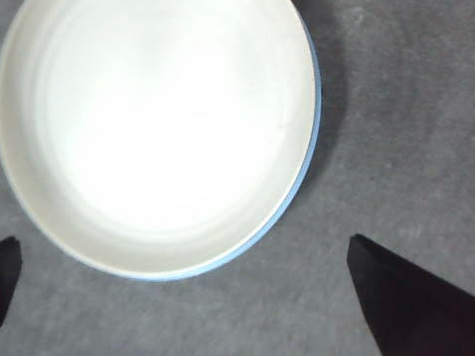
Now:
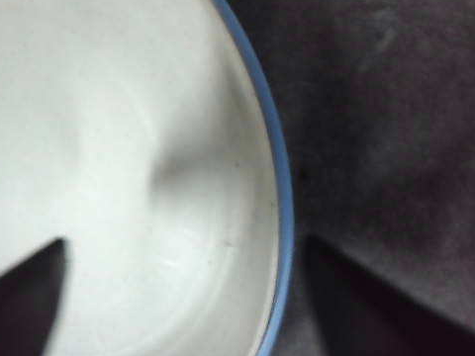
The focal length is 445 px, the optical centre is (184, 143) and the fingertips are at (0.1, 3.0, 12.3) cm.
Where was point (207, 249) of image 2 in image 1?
[267, 133]
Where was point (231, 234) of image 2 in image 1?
[282, 121]
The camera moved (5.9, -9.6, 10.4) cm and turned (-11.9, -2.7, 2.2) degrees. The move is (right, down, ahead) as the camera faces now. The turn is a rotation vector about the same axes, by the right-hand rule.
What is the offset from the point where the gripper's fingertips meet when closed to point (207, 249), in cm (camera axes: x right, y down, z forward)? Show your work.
Match in image 1: (267, 133)
Lens distortion: small
With the camera's turn undone = (267, 133) rotated by (11.9, 2.7, -2.2) degrees = (289, 34)
Parallax in y = 34 - 249 = -215 px
Pixels from centre = 34 - 143 = -109 px
Depth = (focal length * move down - pixels from centre * move ahead) / parallax = (445 * (-9.6) - (-109) * 10.4) / (-215) = (-4272 - (-1133.6)) / (-215) = -3138.4 / (-215) = 14.6 cm
Right of the camera = (x - centre x) * depth / focal length = (207 - 184) * 14.6 / 445 = 0.8 cm
Down from the camera = (y - centre y) * depth / focal length = (249 - 143) * 14.6 / 445 = 3.5 cm
Offset = (right, down, depth) - fingertips = (0.8, 3.5, 14.6) - (0.1, 3.0, 12.3) = (0.7, 0.5, 2.3) cm
Between the fingers? no
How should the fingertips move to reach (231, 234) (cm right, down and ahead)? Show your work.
Match in image 1: (282, 121)
Lens distortion: small
With the camera's turn undone = (282, 121) rotated by (11.9, 2.7, -2.2) degrees = (305, 21)
Parallax in y = 21 - 234 = -213 px
Pixels from centre = 21 - 143 = -122 px
Depth = (focal length * move down - pixels from centre * move ahead) / parallax = (445 * (-9.6) - (-122) * 10.4) / (-213) = (-4272 - (-1268.8)) / (-213) = -3003.2 / (-213) = 14.1 cm
Right of the camera = (x - centre x) * depth / focal length = (231 - 184) * 14.1 / 445 = 1.5 cm
Down from the camera = (y - centre y) * depth / focal length = (234 - 143) * 14.1 / 445 = 2.9 cm
Offset = (right, down, depth) - fingertips = (1.5, 2.9, 14.1) - (0.1, 3.0, 12.3) = (1.4, -0.1, 1.8) cm
Between the fingers? no
